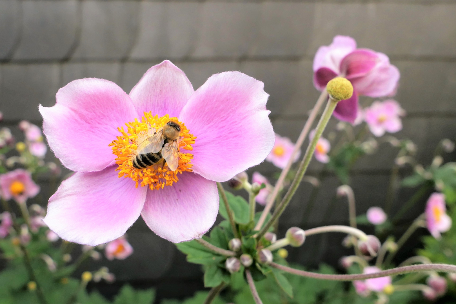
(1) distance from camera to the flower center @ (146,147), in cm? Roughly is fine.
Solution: Looks like 10cm.
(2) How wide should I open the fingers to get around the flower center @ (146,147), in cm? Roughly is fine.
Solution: It's about 2cm across.
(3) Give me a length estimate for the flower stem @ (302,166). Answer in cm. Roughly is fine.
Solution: Around 4cm long.
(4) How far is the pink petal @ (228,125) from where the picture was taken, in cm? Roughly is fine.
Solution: About 10cm from the camera.
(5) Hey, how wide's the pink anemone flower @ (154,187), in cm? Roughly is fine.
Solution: It's about 6cm across.
